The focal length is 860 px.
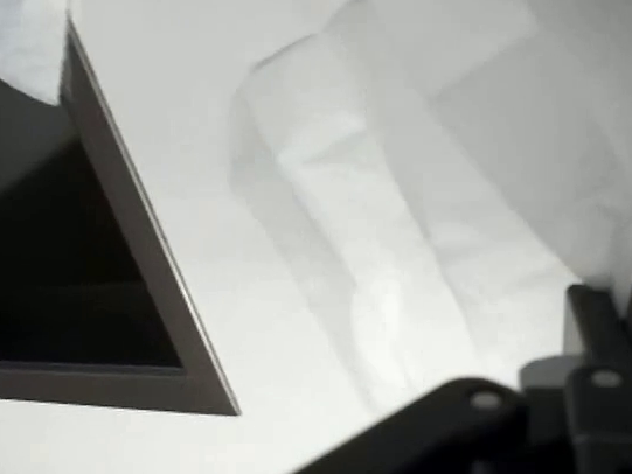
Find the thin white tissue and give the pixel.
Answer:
(455, 120)

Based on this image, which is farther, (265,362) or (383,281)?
(265,362)

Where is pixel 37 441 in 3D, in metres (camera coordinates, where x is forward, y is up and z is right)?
(0.412, -0.093, -0.124)

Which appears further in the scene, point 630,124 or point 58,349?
point 58,349

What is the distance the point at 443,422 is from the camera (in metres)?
0.112

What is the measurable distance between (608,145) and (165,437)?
23.1 centimetres

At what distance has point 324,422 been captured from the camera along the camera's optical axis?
10.95 inches

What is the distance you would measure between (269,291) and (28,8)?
0.353 feet

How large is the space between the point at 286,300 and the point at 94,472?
0.583 ft

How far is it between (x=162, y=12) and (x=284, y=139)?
0.050 metres

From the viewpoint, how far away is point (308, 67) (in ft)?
0.705

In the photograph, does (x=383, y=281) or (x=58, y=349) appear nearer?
(x=383, y=281)

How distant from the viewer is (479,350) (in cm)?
21.5

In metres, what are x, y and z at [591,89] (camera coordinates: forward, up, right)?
(0.172, 0.031, 0.057)

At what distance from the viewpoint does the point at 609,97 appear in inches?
6.72

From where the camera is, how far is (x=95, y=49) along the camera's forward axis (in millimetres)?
264

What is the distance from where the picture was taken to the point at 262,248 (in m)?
0.259

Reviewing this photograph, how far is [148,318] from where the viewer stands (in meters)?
0.343
